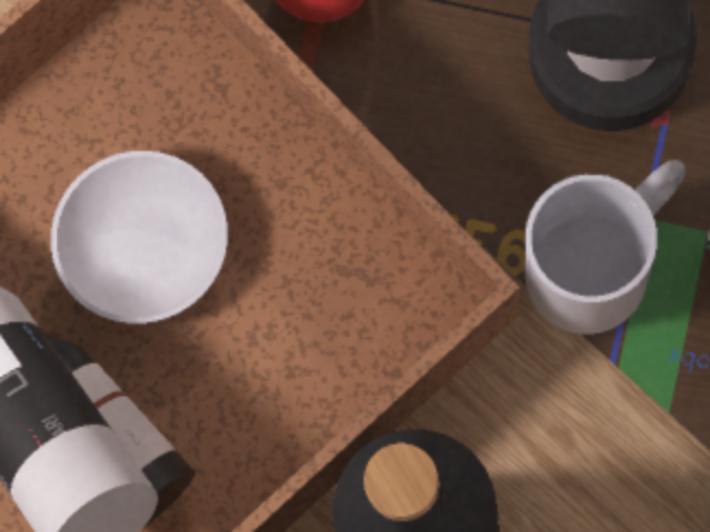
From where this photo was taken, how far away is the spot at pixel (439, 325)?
118.3 cm.
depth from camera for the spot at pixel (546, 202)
111.6 cm.
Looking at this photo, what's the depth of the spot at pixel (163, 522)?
117.1 cm.
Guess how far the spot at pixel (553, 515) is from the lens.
115.8 cm.
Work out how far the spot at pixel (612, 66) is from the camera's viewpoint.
115.0 cm.
